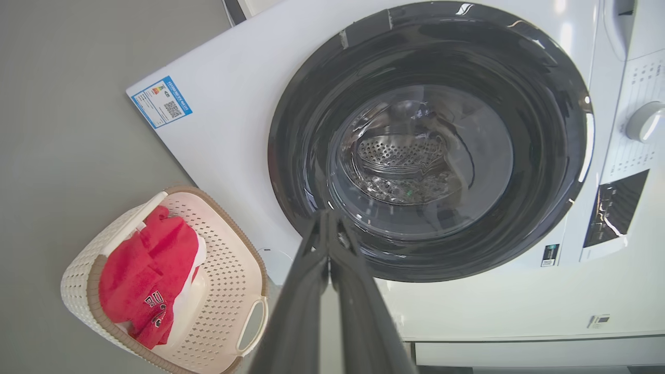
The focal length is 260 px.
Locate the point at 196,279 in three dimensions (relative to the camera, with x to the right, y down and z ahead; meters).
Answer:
(-0.269, 0.204, 0.510)

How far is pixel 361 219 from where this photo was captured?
0.513m

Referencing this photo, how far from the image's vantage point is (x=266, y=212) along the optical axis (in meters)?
0.561

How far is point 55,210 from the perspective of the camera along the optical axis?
35.3 cm

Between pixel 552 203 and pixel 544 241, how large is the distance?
5.29 inches

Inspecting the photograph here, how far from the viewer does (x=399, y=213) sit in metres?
0.519

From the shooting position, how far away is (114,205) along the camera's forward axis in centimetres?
42.6

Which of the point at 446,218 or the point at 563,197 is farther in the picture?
the point at 446,218

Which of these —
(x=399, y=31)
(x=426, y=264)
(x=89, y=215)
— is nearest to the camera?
(x=399, y=31)

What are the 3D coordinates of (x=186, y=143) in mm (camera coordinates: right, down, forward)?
(-281, -69, 498)

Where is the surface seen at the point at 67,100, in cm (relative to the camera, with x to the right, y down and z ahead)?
(-42.1, -12.6, 39.0)

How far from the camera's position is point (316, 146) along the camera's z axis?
0.424 meters

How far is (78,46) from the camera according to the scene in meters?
0.416

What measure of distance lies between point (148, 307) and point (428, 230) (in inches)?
19.02

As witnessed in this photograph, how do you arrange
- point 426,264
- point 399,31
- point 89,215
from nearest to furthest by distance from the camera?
point 399,31 < point 89,215 < point 426,264

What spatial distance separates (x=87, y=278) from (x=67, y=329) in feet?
0.529

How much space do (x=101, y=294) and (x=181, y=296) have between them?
205 millimetres

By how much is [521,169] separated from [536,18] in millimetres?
199

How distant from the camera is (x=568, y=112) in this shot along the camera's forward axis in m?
0.304

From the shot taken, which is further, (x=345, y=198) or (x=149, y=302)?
(x=345, y=198)

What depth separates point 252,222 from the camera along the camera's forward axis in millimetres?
593

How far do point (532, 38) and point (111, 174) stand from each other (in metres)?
0.645
